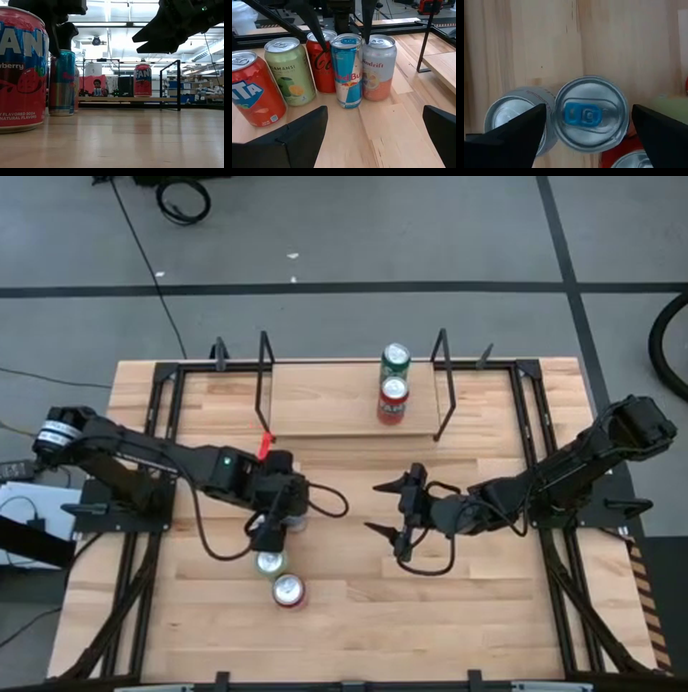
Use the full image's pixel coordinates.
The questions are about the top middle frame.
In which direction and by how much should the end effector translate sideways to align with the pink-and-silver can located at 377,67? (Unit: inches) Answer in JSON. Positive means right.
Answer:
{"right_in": 0.6}
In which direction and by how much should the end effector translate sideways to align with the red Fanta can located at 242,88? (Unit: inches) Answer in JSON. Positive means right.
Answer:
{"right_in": -7.0}
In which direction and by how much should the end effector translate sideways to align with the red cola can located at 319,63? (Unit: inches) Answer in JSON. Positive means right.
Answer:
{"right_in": -3.5}
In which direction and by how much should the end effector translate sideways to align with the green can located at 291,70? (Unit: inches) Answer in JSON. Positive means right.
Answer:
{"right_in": -5.1}
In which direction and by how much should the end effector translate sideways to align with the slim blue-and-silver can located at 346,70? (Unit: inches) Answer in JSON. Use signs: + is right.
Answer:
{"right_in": -1.4}
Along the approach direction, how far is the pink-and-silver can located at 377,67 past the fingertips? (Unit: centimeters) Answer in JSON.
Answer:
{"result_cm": 16.3}
